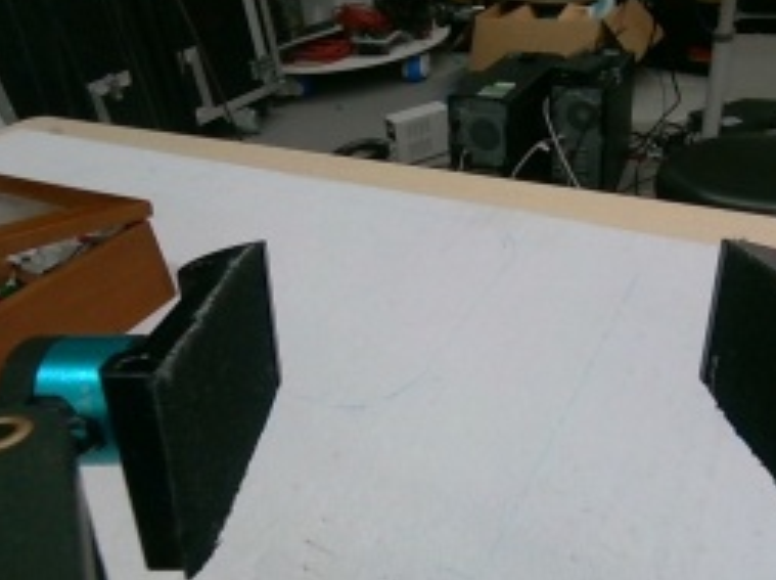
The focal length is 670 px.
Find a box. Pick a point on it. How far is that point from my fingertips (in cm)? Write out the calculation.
Where the fingertips would meet: pixel (491, 359), depth ≈ 11.2 cm
Box: pixel (541, 23), depth ≈ 261.4 cm
Forward = object depth − fingertip depth = 261.4 − 11.2 = 250.2 cm
Right of the fingertips ≈ 39.6 cm
Down from the fingertips ≈ -117.7 cm
Total distance = √(forward² + right² + down²) = √(250.2² + 39.6² + (-117.7)²) = 279.3 cm
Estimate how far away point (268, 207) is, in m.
0.482
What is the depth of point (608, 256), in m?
0.385
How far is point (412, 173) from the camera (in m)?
0.532
